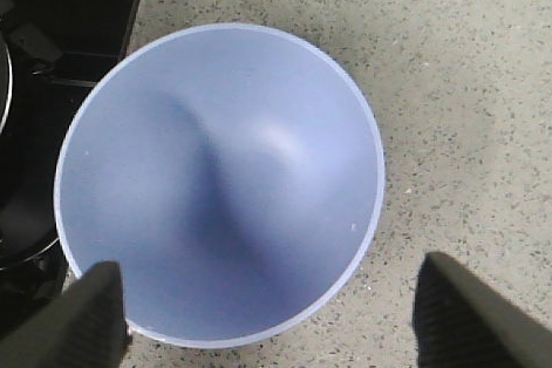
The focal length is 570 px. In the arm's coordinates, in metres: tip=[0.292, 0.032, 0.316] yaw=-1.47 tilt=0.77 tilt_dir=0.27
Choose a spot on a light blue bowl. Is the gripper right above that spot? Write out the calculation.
Light blue bowl: pixel (220, 169)
Spot straight below the gripper: (337, 346)
Gap right in the picture ≈ -0.058 m
Gap up in the picture ≈ 0.094 m
Picture right, in the arm's axes = (cos(yaw), sin(yaw)) = (cos(-1.47), sin(-1.47)) = (0.101, -0.995)
Picture up, in the arm's axes = (-sin(yaw), cos(yaw)) = (0.995, 0.101)
Move = gap right · picture right + gap up · picture up = -0.058 · (0.101, -0.995) + 0.094 · (0.995, 0.101) = (0.088, 0.067) m
New position = tip + move = (0.292, 0.032) + (0.088, 0.067) = (0.380, 0.099) m
Distance to move = √(0.088² + 0.067²) = 0.111 m
Lined up (within 0.02 m)? 0.111 ≥ 0.02, so no
